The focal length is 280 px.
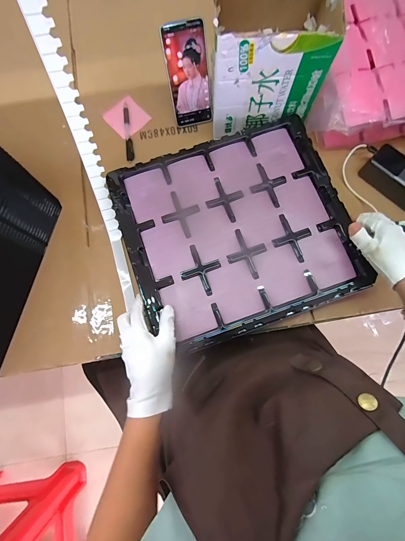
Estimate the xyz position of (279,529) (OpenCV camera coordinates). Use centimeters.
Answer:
(5.9, 19.9, 21.3)

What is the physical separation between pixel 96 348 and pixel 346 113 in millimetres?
604

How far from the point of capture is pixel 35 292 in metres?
0.52

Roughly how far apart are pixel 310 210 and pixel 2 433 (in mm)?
1511

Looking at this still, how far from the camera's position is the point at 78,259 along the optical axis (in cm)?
53.2

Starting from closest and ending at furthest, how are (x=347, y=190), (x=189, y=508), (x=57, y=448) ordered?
(x=189, y=508) < (x=347, y=190) < (x=57, y=448)

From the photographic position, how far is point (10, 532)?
0.81m

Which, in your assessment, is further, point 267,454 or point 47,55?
point 47,55

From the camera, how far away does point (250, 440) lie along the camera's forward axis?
27.8 cm

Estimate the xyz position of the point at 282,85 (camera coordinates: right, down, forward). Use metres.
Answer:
(0.132, -0.307, 0.461)

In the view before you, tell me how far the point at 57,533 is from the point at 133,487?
0.97 meters

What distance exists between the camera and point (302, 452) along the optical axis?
25.0 centimetres

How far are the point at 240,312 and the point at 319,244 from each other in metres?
0.18

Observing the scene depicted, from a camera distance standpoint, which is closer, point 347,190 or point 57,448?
point 347,190

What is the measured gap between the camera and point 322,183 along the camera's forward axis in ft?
1.60

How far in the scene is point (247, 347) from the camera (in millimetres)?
511

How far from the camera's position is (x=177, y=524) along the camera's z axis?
254 mm

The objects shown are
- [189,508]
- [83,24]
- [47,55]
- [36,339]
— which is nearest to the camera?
[189,508]

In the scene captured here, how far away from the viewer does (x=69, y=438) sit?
1.16m

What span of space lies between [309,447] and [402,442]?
2.91 inches

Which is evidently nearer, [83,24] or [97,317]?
[97,317]

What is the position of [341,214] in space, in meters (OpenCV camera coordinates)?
(0.239, -0.096, 0.475)

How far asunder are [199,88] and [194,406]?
0.57m
